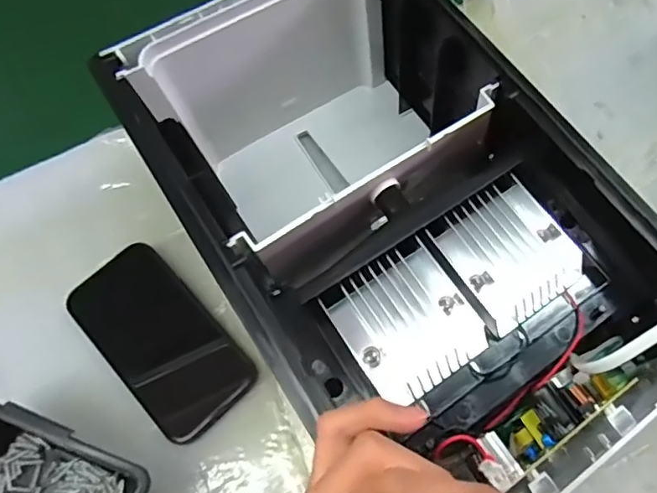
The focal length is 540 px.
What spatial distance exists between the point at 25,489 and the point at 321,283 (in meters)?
0.266

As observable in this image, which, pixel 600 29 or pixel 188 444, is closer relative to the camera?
pixel 188 444

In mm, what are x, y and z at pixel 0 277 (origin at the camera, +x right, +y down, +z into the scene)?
(-249, 23, 473)

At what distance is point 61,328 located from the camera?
0.441 metres

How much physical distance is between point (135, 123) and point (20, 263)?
21.2cm

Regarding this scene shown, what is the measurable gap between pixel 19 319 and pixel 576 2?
1.846ft

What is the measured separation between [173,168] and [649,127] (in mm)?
394

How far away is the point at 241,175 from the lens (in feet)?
1.490

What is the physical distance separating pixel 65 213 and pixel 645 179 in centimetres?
48.4

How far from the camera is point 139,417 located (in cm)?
40.6

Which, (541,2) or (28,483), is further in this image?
(541,2)

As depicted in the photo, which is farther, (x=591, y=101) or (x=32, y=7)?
(x=32, y=7)

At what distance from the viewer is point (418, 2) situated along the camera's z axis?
34.2 cm

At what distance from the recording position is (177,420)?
1.320 ft

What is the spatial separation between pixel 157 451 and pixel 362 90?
0.328m

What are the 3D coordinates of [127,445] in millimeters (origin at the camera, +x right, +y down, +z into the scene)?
(-132, 135, 401)

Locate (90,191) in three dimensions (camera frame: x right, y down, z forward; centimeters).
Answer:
(-19.0, -4.6, 48.4)

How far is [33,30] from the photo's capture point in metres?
0.712

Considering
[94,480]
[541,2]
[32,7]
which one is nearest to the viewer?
[94,480]

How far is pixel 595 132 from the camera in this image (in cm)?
43.5

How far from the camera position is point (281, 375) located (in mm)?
260

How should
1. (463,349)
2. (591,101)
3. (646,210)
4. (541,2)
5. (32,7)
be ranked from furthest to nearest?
(32,7) → (541,2) → (591,101) → (463,349) → (646,210)

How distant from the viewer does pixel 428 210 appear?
0.310 m
